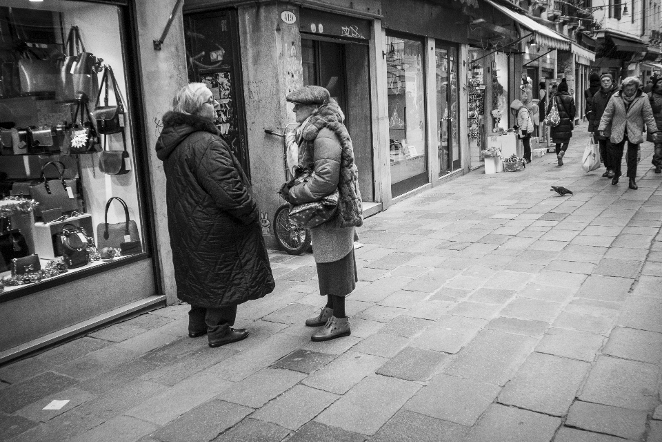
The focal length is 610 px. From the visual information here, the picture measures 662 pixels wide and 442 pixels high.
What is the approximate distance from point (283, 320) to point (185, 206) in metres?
1.30

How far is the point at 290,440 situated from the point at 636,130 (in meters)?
8.82

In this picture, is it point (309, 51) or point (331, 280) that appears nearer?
point (331, 280)

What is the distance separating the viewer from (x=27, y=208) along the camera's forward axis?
494 cm

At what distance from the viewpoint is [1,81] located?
15.5 ft

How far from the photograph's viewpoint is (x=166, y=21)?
536 centimetres

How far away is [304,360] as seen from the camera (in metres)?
4.00

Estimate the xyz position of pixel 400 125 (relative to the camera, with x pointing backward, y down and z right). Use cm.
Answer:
(-1098, -172, 126)

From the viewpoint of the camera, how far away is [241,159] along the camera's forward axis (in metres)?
7.55

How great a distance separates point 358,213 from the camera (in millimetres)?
4219

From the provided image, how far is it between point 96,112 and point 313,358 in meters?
2.89

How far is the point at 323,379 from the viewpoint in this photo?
3695mm

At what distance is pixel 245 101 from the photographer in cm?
735

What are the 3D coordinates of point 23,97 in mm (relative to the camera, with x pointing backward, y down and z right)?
(-4906, -989, -2469)

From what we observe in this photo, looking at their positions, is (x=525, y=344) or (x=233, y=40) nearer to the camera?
(x=525, y=344)

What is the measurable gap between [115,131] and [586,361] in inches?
161

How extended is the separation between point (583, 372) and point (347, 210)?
1766 mm

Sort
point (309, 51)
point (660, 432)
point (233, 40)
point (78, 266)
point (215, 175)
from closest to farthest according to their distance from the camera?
point (660, 432), point (215, 175), point (78, 266), point (233, 40), point (309, 51)

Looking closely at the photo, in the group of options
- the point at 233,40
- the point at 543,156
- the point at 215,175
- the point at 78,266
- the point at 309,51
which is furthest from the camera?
the point at 543,156

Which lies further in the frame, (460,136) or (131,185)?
(460,136)

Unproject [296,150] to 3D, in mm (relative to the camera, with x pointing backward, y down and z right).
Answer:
(-4219, -489, -236)

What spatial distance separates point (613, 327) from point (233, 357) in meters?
2.65

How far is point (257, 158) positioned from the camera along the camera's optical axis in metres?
7.41
